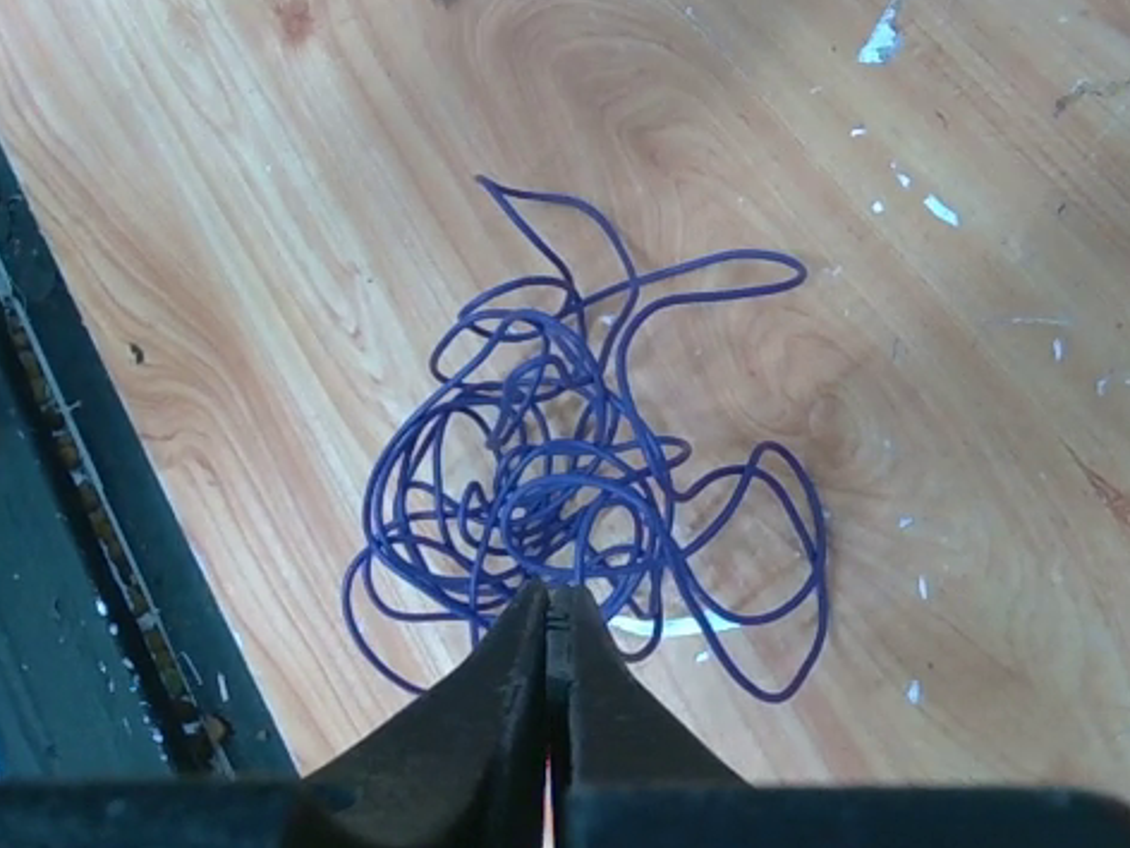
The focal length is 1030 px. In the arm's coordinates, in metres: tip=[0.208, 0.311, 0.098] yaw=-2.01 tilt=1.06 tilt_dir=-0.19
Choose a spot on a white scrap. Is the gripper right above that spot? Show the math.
White scrap: pixel (887, 37)
Spot straight below the gripper: (734, 612)
Gap right in the image ≈ 0.038 m
Gap up in the image ≈ 0.125 m
Image right, in the arm's axes = (cos(yaw), sin(yaw)) = (cos(-2.01), sin(-2.01)) = (-0.425, -0.905)
Image up, in the arm's axes = (-sin(yaw), cos(yaw)) = (0.905, -0.425)
Move = gap right × image right + gap up × image up = 0.038 × (-0.425, -0.905) + 0.125 × (0.905, -0.425) = (0.097, -0.088) m
Goal = tip + move = (0.208, 0.311) + (0.097, -0.088) = (0.305, 0.223) m
Length of the move = √(0.097² + (-0.088)²) = 0.131 m
Lined up (within 0.02 m)? 0.131 ≥ 0.02, so no
